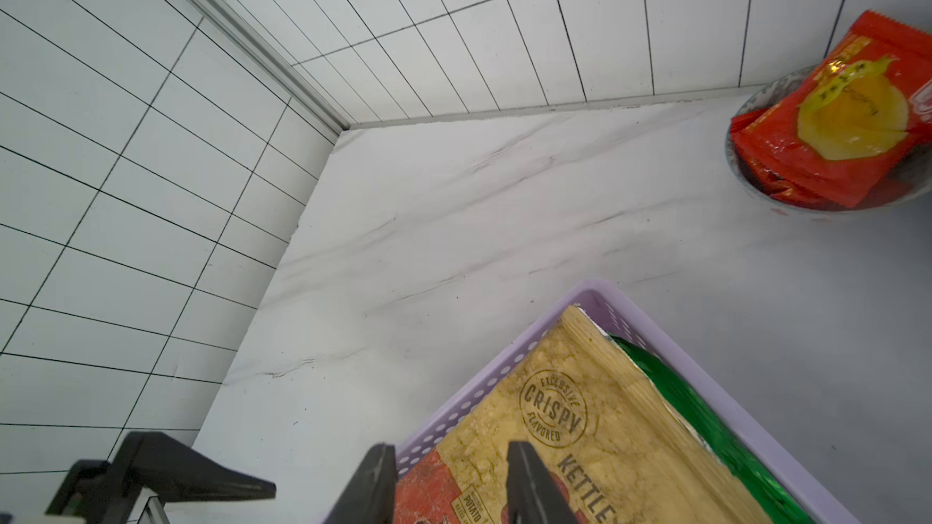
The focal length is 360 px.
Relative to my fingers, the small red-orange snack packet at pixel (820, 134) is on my right.
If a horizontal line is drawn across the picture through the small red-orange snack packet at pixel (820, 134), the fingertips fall below it.
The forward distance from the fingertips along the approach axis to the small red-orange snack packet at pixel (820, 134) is 0.19 meters.
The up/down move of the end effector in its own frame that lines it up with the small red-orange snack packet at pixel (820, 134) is 0.05 meters up.
